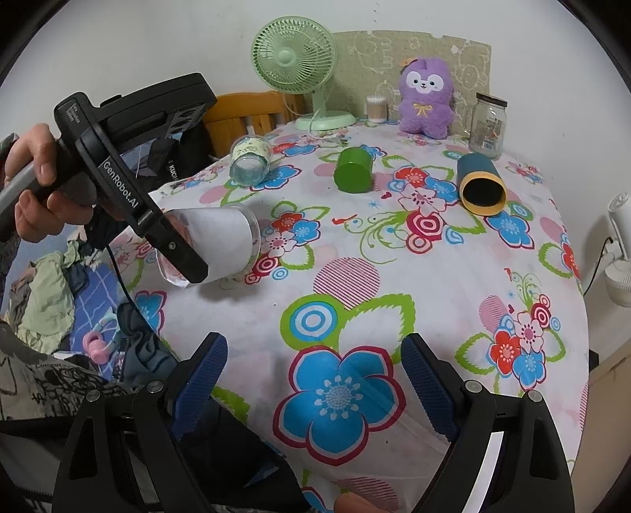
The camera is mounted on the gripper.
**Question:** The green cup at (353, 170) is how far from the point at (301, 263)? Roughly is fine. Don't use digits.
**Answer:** fourteen centimetres

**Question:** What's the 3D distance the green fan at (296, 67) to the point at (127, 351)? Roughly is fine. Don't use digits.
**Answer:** eighty-three centimetres

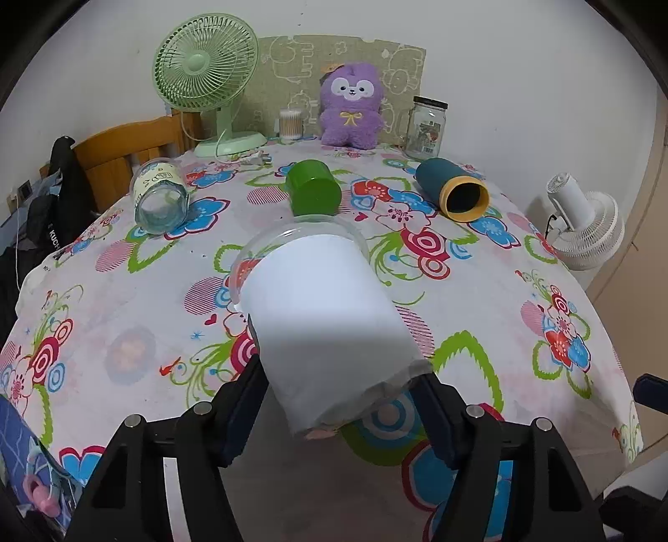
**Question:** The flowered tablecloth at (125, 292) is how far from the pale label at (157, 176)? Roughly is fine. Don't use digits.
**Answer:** twelve centimetres

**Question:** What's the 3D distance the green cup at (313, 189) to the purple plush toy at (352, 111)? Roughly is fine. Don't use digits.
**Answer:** thirty-five centimetres

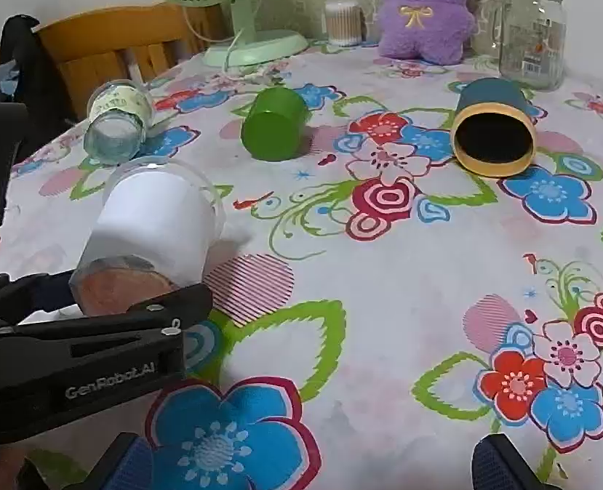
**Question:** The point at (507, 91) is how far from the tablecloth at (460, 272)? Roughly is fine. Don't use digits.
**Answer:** eighteen centimetres

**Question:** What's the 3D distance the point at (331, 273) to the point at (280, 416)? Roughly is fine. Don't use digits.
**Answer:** ten centimetres

